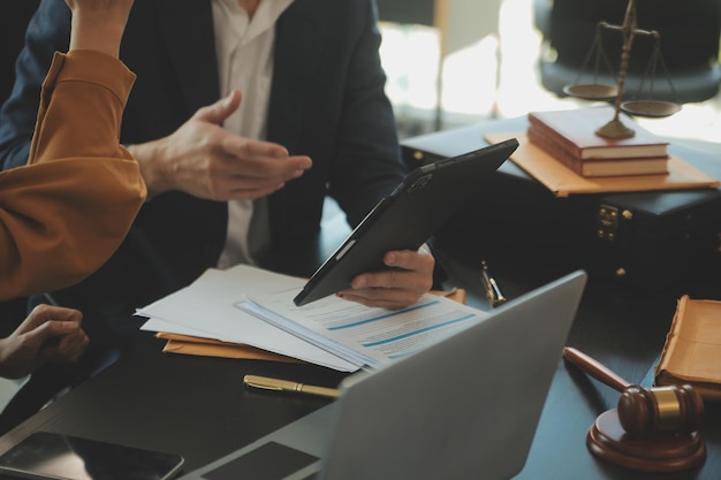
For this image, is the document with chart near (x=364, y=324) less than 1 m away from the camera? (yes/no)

No.

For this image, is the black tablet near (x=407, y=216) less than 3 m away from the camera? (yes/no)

Yes.

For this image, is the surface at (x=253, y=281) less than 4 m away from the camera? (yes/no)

Yes.

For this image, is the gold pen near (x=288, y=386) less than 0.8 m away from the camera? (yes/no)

No.

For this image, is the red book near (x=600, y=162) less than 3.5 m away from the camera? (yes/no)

Yes.

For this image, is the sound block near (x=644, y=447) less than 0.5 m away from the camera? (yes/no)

No.

